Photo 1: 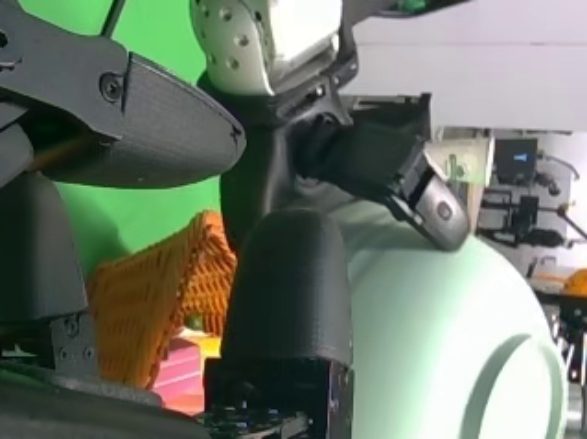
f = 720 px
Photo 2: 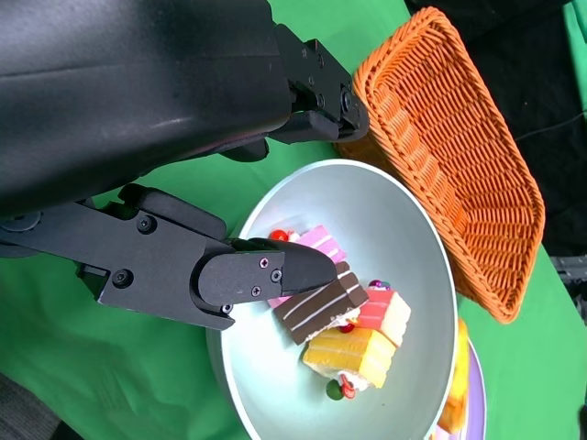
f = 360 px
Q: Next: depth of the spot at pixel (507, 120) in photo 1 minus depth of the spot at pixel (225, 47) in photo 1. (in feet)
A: 7.4
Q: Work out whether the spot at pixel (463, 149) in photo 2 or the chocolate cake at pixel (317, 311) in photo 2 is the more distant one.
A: spot at pixel (463, 149) in photo 2
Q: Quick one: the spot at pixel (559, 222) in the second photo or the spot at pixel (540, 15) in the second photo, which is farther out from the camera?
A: spot at pixel (559, 222) in the second photo
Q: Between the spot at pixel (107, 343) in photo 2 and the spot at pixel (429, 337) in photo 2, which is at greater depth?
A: spot at pixel (429, 337) in photo 2
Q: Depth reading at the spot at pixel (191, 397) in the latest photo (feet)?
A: 0.8
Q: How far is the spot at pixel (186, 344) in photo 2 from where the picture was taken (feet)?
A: 0.9
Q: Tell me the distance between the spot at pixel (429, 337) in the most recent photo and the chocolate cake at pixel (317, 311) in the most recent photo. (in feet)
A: 0.4
